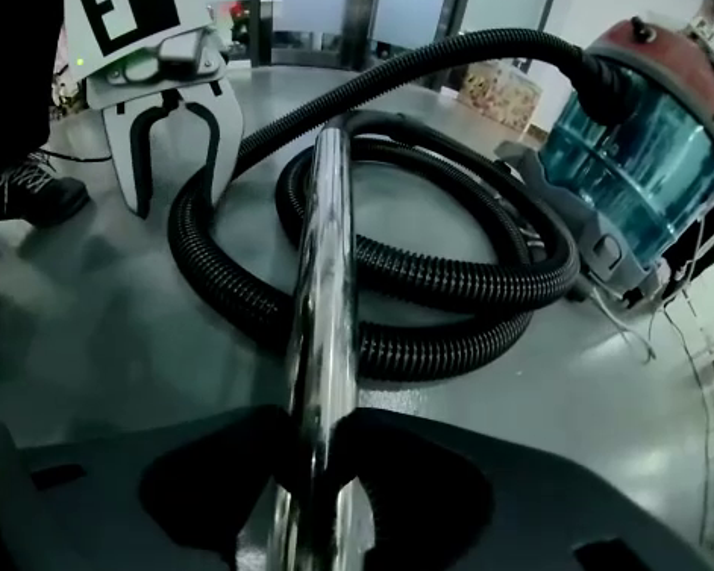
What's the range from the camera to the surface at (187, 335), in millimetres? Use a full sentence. Along the camera's viewing axis, the surface at (187, 335) is 150 millimetres out.
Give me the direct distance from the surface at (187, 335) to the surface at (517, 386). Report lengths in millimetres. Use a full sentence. A straight line from the surface at (187, 335) to the surface at (517, 386) would be 300 millimetres long.
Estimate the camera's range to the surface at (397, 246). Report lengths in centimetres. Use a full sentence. The surface at (397, 246) appears at a camera distance of 26.5 centimetres.
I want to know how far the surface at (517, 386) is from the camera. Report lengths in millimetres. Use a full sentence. From where the picture was taken, the surface at (517, 386) is about 192 millimetres away.
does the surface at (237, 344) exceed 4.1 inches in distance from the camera yes
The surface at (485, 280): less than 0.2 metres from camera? yes
